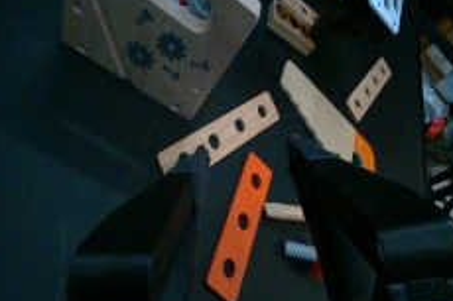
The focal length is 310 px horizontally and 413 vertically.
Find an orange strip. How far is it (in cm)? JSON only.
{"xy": [225, 276], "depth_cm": 26.7}
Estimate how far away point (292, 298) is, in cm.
29.8
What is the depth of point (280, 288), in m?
0.295
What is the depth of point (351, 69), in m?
0.493
